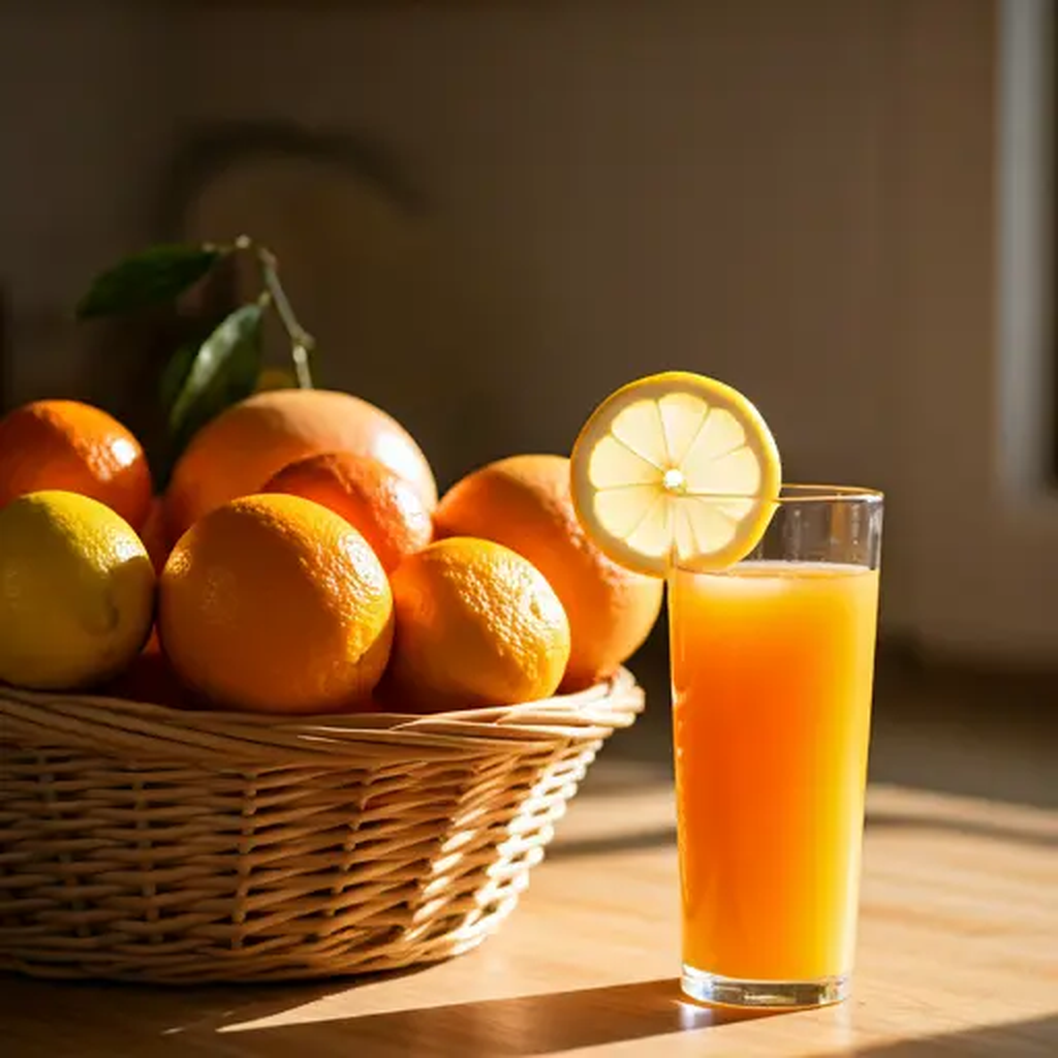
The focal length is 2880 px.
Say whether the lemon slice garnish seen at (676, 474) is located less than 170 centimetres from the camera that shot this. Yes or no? yes
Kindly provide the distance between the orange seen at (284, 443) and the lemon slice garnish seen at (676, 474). It's about 15.6 centimetres.
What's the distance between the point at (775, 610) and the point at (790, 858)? I get 7.5 centimetres.
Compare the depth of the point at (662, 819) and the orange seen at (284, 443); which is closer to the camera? The orange seen at (284, 443) is nearer the lens.
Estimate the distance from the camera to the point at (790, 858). Approximately 86.6 centimetres.
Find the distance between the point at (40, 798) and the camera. Somewhere near 89.9 centimetres.
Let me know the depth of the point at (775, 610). Somewhere near 85.9 centimetres.
